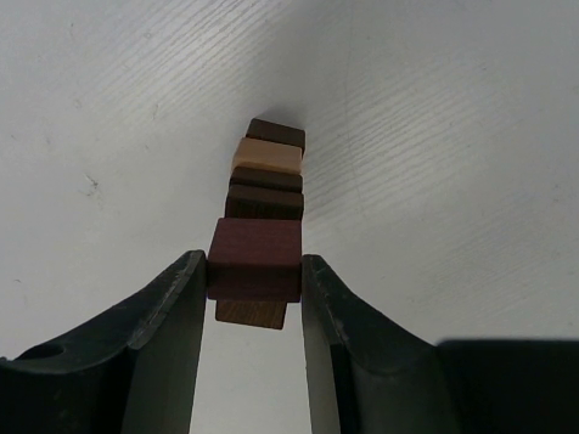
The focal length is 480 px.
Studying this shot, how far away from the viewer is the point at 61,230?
289 mm

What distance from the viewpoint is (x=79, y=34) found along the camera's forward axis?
0.775 ft

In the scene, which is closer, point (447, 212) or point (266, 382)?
point (447, 212)

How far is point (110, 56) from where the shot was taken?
24.1 centimetres

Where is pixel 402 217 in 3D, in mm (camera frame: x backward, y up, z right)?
(-277, 0, 65)

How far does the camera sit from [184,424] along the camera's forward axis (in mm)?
114

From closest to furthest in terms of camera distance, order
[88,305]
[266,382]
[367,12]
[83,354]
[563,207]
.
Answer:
[83,354] → [367,12] → [563,207] → [88,305] → [266,382]

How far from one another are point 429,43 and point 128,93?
0.157 m

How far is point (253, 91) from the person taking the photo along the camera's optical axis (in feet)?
0.811

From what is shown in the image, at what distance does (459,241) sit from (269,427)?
0.659 ft

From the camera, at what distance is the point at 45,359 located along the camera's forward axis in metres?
0.066

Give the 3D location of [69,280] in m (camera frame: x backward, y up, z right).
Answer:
(-0.305, -0.041, -0.144)

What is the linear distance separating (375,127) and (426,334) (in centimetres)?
14.6

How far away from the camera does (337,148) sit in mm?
260

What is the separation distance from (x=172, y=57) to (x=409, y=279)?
0.188 m

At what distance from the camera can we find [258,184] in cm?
19.4

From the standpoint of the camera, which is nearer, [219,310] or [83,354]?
[83,354]

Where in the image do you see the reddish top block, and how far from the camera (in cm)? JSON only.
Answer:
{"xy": [253, 249], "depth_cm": 15.5}
